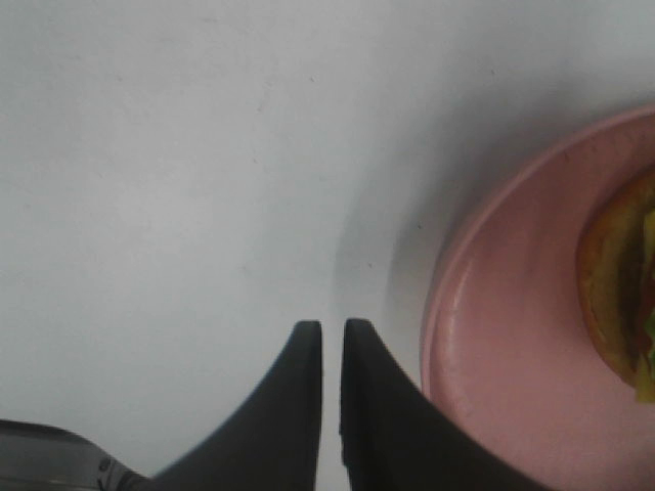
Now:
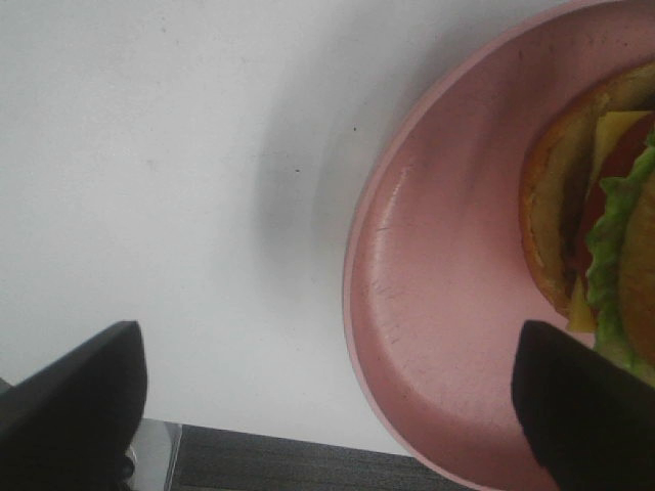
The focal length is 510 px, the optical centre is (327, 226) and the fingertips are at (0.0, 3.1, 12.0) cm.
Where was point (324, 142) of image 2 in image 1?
[393, 239]
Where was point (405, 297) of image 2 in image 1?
[476, 372]
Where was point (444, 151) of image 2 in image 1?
[504, 243]
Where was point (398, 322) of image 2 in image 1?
[471, 396]
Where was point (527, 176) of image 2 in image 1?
[583, 260]
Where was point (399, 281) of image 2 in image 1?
[471, 361]
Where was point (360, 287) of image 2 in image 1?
[435, 366]
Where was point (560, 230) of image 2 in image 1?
[619, 310]
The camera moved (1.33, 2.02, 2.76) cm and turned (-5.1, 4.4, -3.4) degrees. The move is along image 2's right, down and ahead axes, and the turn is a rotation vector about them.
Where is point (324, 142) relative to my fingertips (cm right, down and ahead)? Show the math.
Same point in image 1: (393, 239)
Lens distortion: small
Without the rotation = (393, 239) rotated by (5.1, -4.4, 3.4) degrees = (354, 196)
Parallax in y = 196 − 142 = 54 px
Pixels from centre = 196 − 226 = -30 px
Depth = (focal length × move down − pixels from centre × move ahead) ÷ parallax = (510 × 2.02 − (-30) × 2.76) ÷ 54 = (1030.2 − (-82.8)) ÷ 54 = 1113 ÷ 54 = 20.6 cm
Right of the camera = (x − centre x) × depth ÷ focal length = (324 − 327) × 20.6 ÷ 510 = -0.1 cm
Down from the camera = (y − centre y) × depth ÷ focal length = (142 − 226) × 20.6 ÷ 510 = -3.4 cm
Offset = (right, down, depth) − fingertips = (-0.1, -3.4, 20.6) − (0.0, 3.1, 12.0) = (-0.1, -6.5, 8.6) cm
Would closing now pinch that exact spot? no
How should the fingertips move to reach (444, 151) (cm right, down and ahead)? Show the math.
Same point in image 1: (504, 243)
Lens distortion: small
Without the rotation = (504, 243) rotated by (5.1, -4.4, 3.4) degrees = (461, 207)
Parallax in y = 207 − 151 = 56 px
Pixels from centre = 207 − 226 = -19 px
Depth = (focal length × move down − pixels from centre × move ahead) ÷ parallax = (510 × 2.02 − (-19) × 2.76) ÷ 56 = (1030.2 − (-52.44)) ÷ 56 = 1082.64 ÷ 56 = 19.3 cm
Right of the camera = (x − centre x) × depth ÷ focal length = (444 − 327) × 19.3 ÷ 510 = 4.4 cm
Down from the camera = (y − centre y) × depth ÷ focal length = (151 − 226) × 19.3 ÷ 510 = -2.8 cm
Offset = (right, down, depth) − fingertips = (4.4, -2.8, 19.3) − (0.0, 3.1, 12.0) = (4.4, -5.9, 7.3) cm
Would closing now pinch that exact spot? no
